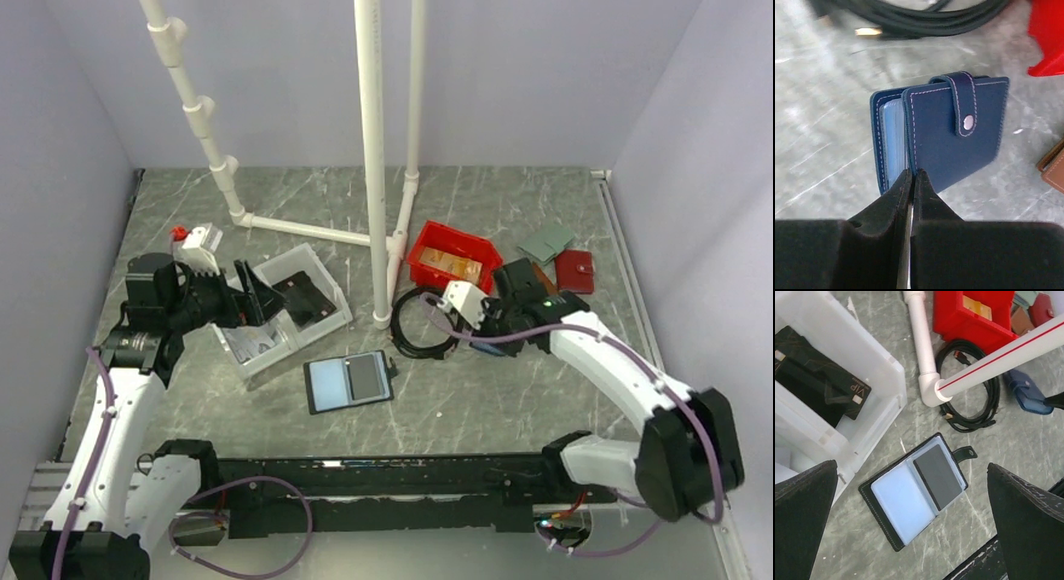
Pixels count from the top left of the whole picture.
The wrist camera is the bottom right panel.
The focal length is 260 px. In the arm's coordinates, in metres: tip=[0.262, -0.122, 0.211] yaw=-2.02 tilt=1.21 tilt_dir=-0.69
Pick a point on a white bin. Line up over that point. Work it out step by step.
White bin: pixel (891, 405)
Spot straight below the gripper: (828, 484)
Gap right in the image ~ 0.059 m
Gap up in the image ~ 0.099 m
Image right, in the arm's axes = (cos(yaw), sin(yaw)) = (cos(-2.02), sin(-2.02)) = (-0.434, -0.901)
Image up, in the arm's axes = (-sin(yaw), cos(yaw)) = (0.901, -0.434)
Move = gap right * image right + gap up * image up = 0.059 * (-0.434, -0.901) + 0.099 * (0.901, -0.434) = (0.064, -0.096) m
New position = tip + move = (0.262, -0.122) + (0.064, -0.096) = (0.326, -0.218) m
Distance to move = sqrt(0.064**2 + (-0.096)**2) = 0.115 m
Lined up before the move (within 0.02 m)? 0.115 >= 0.02, so no
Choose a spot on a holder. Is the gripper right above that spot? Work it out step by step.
Holder: pixel (1027, 392)
Spot straight below the gripper: (828, 484)
Gap right in the image ~ 0.323 m
Gap up in the image ~ 0.179 m
Image right, in the arm's axes = (cos(yaw), sin(yaw)) = (cos(-2.02), sin(-2.02)) = (-0.434, -0.901)
Image up, in the arm's axes = (-sin(yaw), cos(yaw)) = (0.901, -0.434)
Move = gap right * image right + gap up * image up = 0.323 * (-0.434, -0.901) + 0.179 * (0.901, -0.434) = (0.021, -0.369) m
New position = tip + move = (0.262, -0.122) + (0.021, -0.369) = (0.283, -0.491) m
Distance to move = sqrt(0.021**2 + (-0.369)**2) = 0.370 m
Lined up (within 0.02 m)? 0.370 >= 0.02, so no
